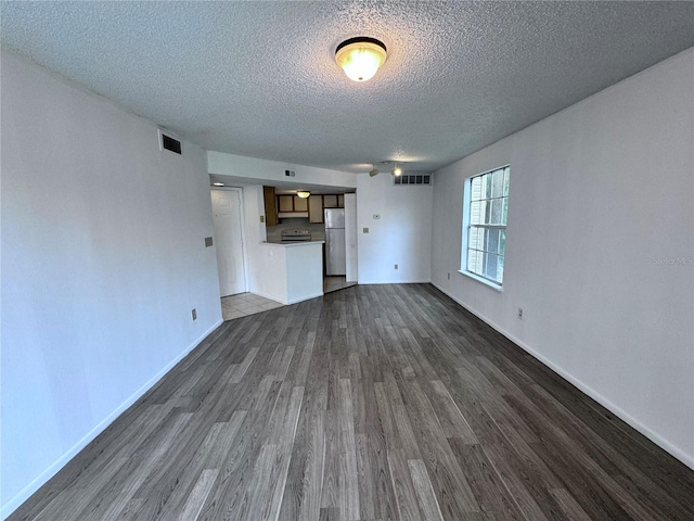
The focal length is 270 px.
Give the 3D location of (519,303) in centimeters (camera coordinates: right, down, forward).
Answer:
(186, 46, 293)

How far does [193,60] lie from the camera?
4.92ft

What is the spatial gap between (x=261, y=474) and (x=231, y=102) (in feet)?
8.11

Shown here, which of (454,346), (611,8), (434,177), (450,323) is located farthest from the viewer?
(434,177)

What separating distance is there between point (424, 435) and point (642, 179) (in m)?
2.11

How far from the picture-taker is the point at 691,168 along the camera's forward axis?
1.47 m

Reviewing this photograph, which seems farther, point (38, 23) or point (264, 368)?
point (264, 368)

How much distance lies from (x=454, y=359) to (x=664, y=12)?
256 centimetres

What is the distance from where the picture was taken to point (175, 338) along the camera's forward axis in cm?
272

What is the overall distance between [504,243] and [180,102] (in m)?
3.50

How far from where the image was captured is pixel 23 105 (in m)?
1.44

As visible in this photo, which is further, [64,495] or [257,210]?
[257,210]

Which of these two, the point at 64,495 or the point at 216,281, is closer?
the point at 64,495

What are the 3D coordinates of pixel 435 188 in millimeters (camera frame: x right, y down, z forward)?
(1767, -1442, 5461)

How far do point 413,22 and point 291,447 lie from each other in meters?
2.36

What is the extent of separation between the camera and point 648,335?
5.54 feet

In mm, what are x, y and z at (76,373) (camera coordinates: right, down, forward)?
(-1663, 697, 1679)

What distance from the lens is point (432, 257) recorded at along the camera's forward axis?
571 centimetres

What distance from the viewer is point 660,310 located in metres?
1.62

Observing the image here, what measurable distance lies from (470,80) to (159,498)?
2.97m

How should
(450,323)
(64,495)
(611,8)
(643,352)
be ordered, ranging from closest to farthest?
(611,8) < (64,495) < (643,352) < (450,323)

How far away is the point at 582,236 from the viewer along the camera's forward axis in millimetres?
2145

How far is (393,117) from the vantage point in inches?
95.5
